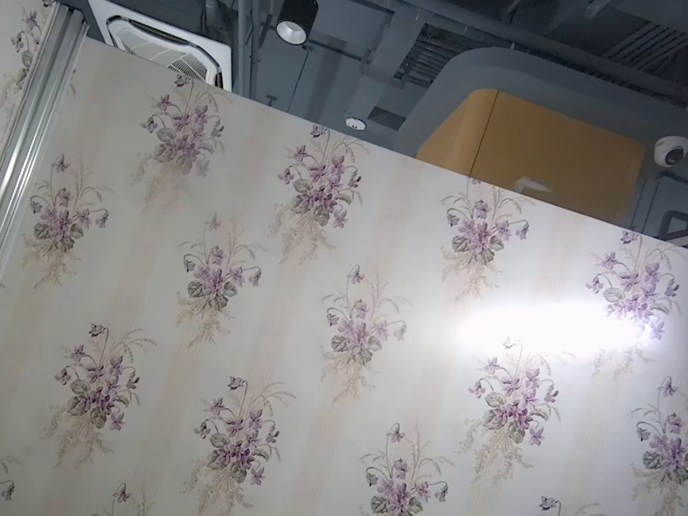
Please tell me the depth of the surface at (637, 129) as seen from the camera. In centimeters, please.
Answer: 241.7 centimeters
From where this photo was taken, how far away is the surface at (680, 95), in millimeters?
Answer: 2535 millimeters
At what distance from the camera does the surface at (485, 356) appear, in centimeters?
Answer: 70.1 centimeters
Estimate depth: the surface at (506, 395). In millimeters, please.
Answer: 699 millimeters
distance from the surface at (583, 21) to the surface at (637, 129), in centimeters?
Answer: 48.9 centimeters
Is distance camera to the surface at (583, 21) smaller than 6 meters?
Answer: Yes
